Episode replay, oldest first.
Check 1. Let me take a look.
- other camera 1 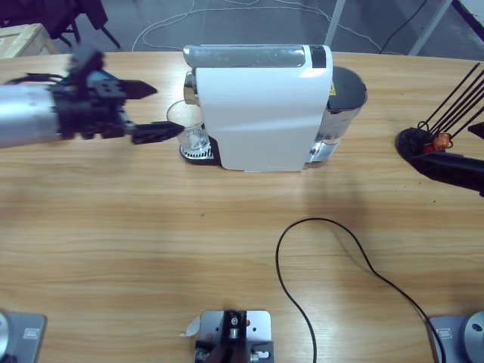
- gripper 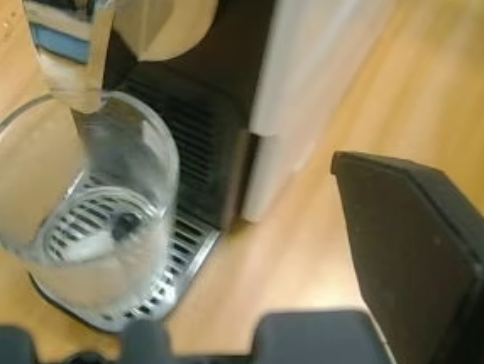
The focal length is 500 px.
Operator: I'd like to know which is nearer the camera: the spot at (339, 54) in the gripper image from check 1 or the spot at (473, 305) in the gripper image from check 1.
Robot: The spot at (473, 305) in the gripper image from check 1.
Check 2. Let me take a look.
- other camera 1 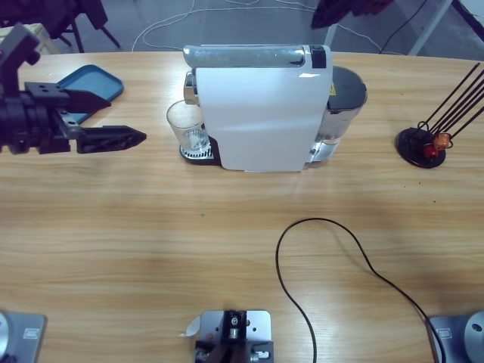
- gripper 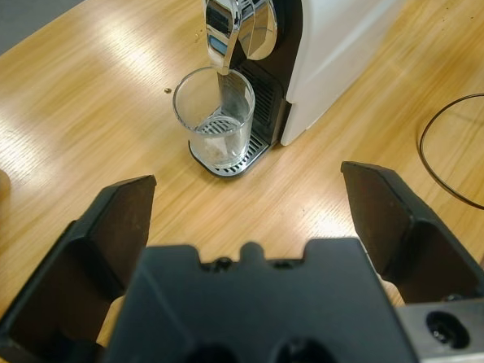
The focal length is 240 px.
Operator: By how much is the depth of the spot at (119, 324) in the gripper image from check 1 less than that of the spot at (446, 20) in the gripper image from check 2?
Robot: 19 cm.
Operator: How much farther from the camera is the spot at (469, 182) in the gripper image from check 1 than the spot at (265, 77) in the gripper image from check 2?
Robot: 10 cm.
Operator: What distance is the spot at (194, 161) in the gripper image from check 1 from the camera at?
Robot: 22 cm.
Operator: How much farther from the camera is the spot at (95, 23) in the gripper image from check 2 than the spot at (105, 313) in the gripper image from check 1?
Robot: 17 cm.
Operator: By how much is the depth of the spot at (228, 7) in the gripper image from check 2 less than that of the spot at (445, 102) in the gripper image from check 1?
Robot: 18 cm.
